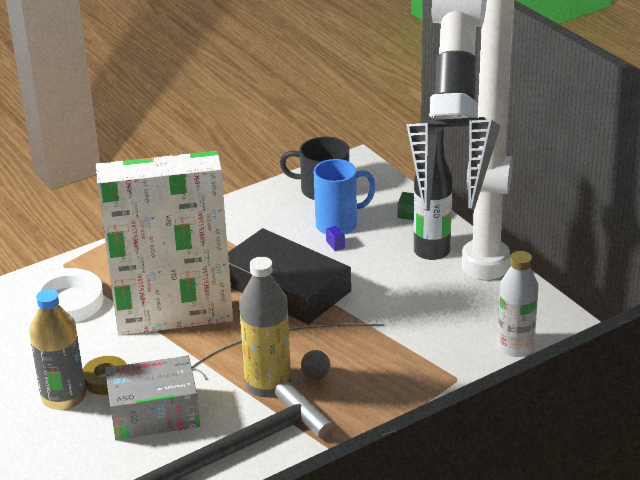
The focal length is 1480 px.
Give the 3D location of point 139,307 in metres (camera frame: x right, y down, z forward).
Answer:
(-0.271, 0.101, 2.228)

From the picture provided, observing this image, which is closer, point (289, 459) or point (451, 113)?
point (451, 113)

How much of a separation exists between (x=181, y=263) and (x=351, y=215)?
14.40 inches

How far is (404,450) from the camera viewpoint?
1.768 metres

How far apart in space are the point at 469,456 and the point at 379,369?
0.347 m

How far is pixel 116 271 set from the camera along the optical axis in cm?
218.5

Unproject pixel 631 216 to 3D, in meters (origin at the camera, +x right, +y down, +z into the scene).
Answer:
(0.487, -0.037, 2.323)

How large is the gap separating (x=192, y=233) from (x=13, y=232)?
5.872ft

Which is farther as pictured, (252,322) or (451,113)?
(252,322)

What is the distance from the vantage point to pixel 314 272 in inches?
90.11

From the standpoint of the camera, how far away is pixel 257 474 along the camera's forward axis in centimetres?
199.6

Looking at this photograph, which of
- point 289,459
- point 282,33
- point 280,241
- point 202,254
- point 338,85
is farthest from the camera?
point 282,33

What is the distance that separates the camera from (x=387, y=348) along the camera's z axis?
7.246ft

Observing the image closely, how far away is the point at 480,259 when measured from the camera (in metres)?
2.329

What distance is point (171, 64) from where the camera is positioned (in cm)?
458.9

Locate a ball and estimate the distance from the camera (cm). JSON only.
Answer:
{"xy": [315, 364], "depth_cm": 212.7}

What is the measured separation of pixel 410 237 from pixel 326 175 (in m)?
0.173

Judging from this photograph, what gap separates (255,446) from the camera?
2.041 meters
